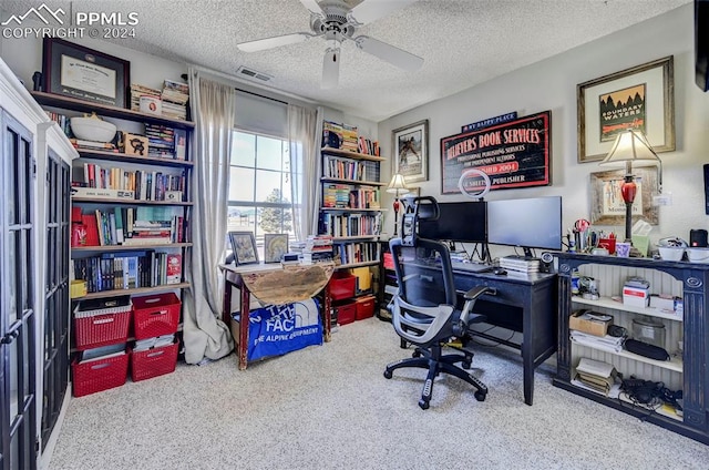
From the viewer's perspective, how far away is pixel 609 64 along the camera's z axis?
2.16 meters

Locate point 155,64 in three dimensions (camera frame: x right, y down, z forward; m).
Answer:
(-1.66, -1.42, 2.54)

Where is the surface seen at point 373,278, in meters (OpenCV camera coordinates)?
(0.24, 0.55, 3.83)

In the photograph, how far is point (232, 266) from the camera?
2.66 m

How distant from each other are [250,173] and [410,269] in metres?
1.98

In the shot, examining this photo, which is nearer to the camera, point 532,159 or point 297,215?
point 532,159

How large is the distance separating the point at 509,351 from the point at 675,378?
1026 mm

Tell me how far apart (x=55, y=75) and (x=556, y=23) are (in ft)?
11.2

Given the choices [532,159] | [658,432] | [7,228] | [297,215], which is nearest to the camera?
[7,228]

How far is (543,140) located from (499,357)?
1.84 m

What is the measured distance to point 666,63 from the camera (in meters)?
1.91

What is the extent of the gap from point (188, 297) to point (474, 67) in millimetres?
3150

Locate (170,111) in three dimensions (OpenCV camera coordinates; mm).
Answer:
(-1504, -1007, 2484)

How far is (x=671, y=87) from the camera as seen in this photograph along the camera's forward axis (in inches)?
74.5

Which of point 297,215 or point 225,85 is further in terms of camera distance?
point 297,215

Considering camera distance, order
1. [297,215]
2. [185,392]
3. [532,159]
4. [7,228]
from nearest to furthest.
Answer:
[7,228] → [185,392] → [532,159] → [297,215]

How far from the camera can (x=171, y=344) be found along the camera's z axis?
7.68ft

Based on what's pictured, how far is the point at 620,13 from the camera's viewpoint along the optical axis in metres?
1.93

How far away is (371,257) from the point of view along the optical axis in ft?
12.4

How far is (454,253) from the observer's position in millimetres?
2869

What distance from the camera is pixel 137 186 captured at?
2373 mm

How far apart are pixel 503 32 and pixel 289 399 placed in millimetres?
2892

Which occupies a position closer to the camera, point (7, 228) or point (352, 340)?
point (7, 228)
